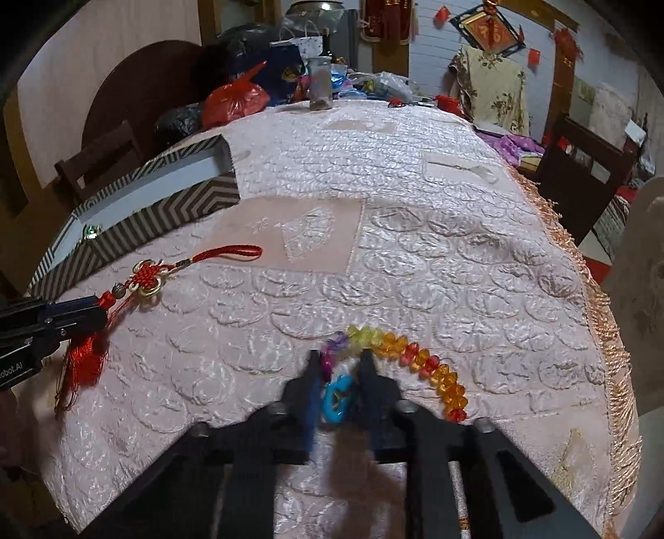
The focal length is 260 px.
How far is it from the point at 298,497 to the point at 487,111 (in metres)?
3.14

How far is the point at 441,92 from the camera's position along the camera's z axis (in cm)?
189.9

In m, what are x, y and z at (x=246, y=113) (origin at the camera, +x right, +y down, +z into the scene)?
(-0.269, -0.555, 0.608)

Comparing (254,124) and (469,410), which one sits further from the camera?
(254,124)

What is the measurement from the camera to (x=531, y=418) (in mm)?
95

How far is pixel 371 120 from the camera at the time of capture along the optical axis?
1.566ft

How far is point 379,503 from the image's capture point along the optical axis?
0.268 ft

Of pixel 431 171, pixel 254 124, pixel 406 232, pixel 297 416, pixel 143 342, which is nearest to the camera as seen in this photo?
pixel 297 416

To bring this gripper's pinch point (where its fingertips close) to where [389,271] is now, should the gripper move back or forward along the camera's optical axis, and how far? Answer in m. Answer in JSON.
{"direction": "forward", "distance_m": 0.037}

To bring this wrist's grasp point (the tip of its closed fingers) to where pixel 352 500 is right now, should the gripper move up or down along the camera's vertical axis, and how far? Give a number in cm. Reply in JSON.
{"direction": "down", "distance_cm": 5.2}

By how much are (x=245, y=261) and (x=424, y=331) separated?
0.436 ft

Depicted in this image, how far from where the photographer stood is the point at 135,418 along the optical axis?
0.10 meters

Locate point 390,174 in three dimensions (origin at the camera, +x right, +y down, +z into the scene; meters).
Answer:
(0.065, -0.139, 0.270)

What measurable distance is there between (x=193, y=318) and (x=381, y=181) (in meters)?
0.23

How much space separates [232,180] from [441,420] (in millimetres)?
253

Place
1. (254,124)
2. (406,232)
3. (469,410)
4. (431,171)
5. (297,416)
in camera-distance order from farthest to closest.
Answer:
(254,124)
(431,171)
(406,232)
(469,410)
(297,416)

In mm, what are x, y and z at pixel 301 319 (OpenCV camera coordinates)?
(-19, 15, 147)

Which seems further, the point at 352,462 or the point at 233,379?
the point at 233,379

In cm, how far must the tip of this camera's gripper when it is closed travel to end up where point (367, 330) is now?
2.5

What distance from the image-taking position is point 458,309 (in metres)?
0.15

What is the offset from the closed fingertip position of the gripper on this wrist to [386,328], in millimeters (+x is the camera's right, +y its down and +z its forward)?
(28, -17, 11)

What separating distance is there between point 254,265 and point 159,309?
8.0 cm

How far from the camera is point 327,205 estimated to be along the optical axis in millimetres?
225

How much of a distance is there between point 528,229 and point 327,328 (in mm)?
227

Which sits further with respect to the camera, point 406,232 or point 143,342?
point 406,232

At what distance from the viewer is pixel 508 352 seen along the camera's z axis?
0.405 feet

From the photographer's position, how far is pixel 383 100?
0.67 meters
